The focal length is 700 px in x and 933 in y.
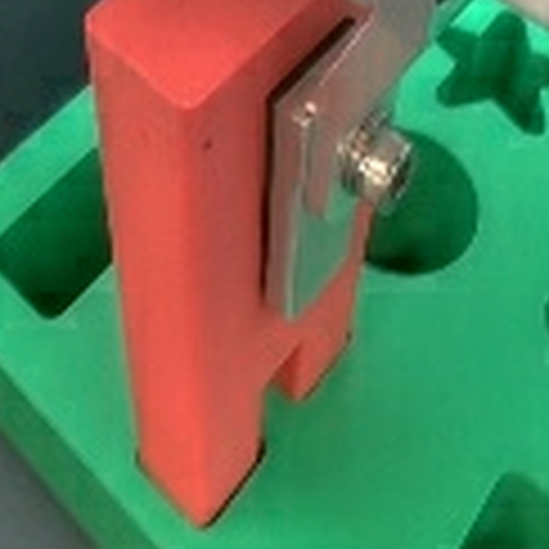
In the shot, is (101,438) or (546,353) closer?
(101,438)

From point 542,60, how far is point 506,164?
54 millimetres

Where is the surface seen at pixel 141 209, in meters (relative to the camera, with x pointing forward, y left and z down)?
(0.124, 0.024, -0.009)

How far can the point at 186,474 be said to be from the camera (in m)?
0.171

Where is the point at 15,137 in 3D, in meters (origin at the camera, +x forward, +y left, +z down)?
(0.328, 0.123, -0.049)

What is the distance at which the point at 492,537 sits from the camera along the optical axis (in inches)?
8.62

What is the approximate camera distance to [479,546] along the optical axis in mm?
223

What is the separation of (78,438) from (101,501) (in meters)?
0.016

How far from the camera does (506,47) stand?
317 millimetres

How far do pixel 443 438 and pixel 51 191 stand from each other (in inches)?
5.60

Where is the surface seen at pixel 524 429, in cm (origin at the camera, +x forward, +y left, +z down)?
(20.9, -7.2, 3.4)

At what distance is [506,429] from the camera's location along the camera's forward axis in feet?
0.685

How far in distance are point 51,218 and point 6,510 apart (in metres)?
0.079

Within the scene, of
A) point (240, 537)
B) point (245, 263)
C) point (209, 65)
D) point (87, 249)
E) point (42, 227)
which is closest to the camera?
point (209, 65)

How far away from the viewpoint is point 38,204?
23.7cm

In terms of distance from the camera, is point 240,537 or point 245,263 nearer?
point 245,263

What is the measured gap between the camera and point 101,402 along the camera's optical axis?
0.203m

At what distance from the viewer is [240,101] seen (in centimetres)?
11.3

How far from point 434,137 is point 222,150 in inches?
6.75

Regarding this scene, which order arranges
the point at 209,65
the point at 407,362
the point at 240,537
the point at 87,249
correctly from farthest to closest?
the point at 87,249
the point at 407,362
the point at 240,537
the point at 209,65

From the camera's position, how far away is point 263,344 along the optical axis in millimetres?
160
